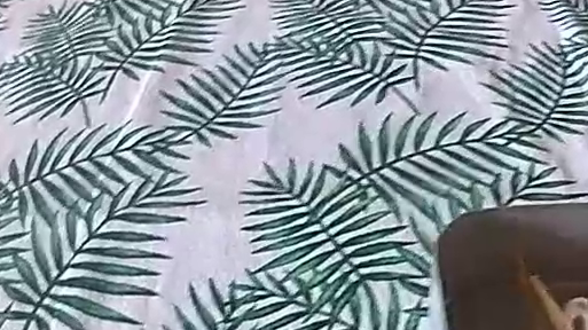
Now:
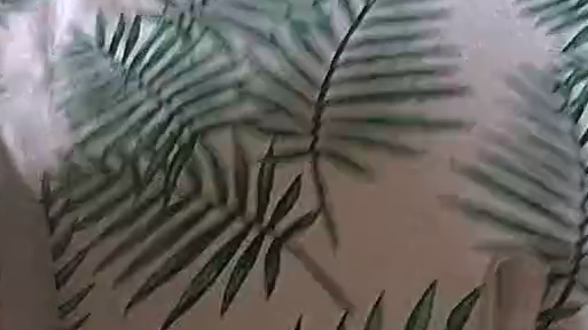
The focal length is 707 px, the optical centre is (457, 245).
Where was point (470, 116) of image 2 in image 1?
out of view
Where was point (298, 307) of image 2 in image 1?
out of view
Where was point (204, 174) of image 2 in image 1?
out of view
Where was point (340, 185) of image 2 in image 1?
out of view
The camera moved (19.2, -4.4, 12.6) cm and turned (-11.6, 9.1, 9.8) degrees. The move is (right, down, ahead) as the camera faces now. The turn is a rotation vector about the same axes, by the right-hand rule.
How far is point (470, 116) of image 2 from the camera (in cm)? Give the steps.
In image 1: out of view, so can't triangulate
Depth by eye ~ 26.7 cm
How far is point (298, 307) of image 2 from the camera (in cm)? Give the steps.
In image 1: out of view, so can't triangulate
Depth by eye ~ 21.7 cm
